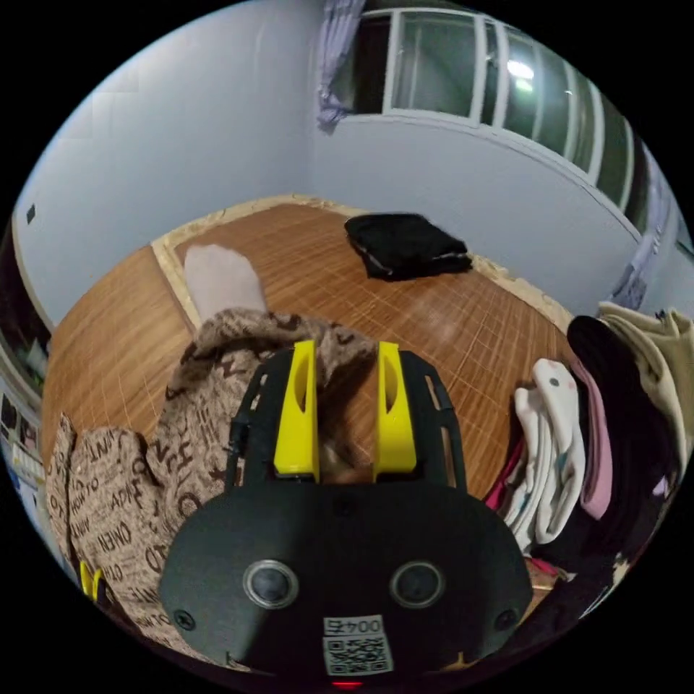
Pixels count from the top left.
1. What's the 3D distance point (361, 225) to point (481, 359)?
63.5 cm
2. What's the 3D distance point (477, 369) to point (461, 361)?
4.8 cm
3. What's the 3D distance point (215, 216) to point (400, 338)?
135.9 cm
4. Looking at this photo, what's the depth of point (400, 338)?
46.5 cm
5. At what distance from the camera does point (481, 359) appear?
45.6 cm
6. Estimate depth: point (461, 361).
44.6 cm
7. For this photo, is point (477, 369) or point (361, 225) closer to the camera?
Point (477, 369)
